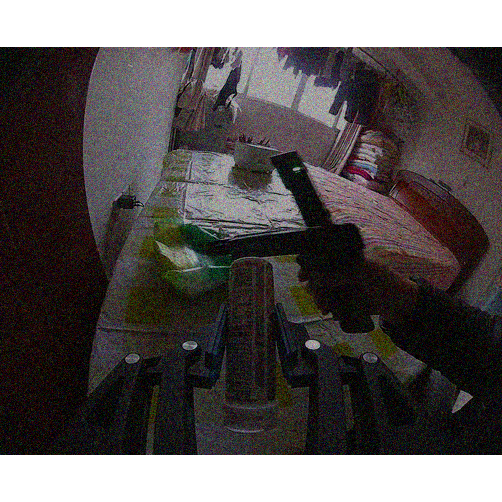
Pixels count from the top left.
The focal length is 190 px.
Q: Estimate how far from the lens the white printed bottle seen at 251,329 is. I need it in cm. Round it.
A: 9 centimeters
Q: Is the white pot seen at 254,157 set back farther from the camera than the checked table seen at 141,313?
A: yes
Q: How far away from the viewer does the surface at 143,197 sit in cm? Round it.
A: 94 centimeters
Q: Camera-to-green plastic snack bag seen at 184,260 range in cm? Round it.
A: 23 centimeters
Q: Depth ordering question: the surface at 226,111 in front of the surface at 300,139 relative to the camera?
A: yes
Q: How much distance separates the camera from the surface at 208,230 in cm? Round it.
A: 31 centimeters
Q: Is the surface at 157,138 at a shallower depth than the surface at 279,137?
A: yes
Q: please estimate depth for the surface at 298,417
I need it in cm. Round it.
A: 14 centimeters
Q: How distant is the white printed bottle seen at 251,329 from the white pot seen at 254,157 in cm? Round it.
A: 77 centimeters
